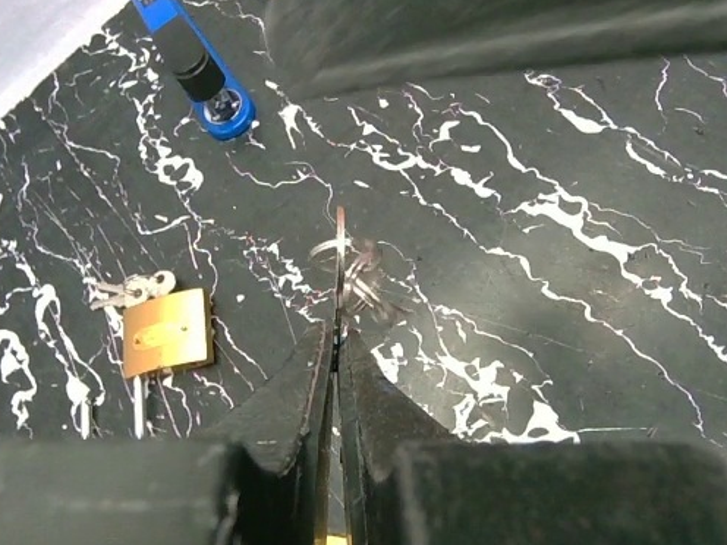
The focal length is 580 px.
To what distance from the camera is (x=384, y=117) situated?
36.9cm

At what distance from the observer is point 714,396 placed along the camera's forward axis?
0.890ft

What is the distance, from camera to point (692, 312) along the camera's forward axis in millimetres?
286

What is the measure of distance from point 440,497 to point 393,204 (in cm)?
31.9

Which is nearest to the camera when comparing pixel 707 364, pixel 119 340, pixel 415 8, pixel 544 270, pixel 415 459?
pixel 415 459

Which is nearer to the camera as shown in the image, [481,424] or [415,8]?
[415,8]

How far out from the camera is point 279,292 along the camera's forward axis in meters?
0.345

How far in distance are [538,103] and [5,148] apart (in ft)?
1.344

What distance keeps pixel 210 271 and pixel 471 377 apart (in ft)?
0.570

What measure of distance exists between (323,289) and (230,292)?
60 mm

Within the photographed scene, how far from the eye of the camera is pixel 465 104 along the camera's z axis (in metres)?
0.358

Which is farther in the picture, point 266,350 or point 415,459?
point 266,350

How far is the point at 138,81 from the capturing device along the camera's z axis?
0.438 meters

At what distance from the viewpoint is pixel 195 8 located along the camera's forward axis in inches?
17.73

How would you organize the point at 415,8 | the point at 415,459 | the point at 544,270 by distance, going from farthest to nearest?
the point at 544,270 → the point at 415,8 → the point at 415,459

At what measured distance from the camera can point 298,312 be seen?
13.30 inches

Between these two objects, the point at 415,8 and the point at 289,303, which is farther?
the point at 289,303

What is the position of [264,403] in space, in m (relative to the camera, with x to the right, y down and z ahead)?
(-0.016, 0.021, 0.092)

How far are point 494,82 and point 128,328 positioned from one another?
0.271 metres

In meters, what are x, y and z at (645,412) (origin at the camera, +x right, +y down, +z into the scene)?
(0.133, 0.066, 0.276)

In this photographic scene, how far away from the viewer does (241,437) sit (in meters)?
0.078

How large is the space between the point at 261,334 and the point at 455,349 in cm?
11.3

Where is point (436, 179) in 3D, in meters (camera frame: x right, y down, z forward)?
(0.043, -0.056, 0.345)
